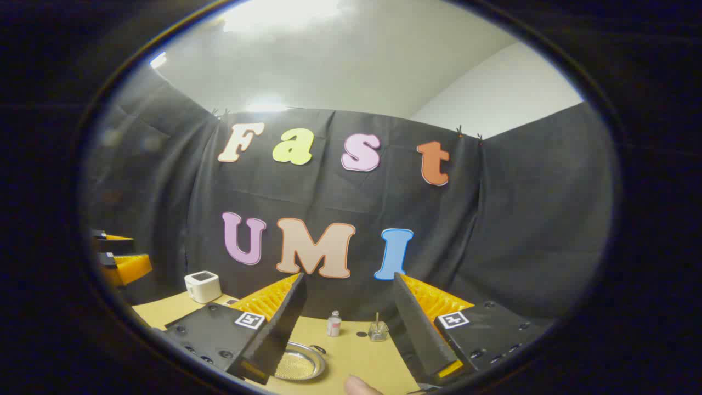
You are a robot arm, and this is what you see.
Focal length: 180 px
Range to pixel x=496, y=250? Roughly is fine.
Approx. 24 inches
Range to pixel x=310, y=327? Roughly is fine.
Approx. 26 inches
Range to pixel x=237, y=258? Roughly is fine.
Approx. 30 inches
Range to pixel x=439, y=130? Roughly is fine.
Approx. 36 inches
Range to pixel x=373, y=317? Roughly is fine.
Approx. 30 inches
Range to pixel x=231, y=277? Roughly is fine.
Approx. 29 inches
